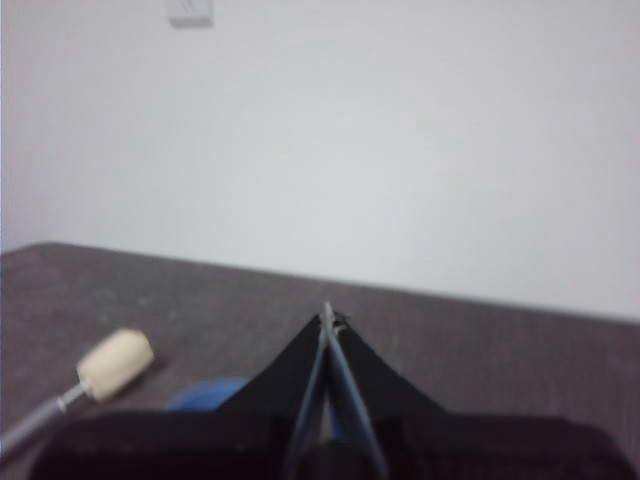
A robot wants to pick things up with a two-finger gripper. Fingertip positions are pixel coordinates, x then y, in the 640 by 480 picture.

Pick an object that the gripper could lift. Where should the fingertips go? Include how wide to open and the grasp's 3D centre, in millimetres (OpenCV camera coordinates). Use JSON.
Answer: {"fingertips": [[73, 370], [122, 388]], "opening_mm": 78, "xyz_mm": [-259, 159, 509]}

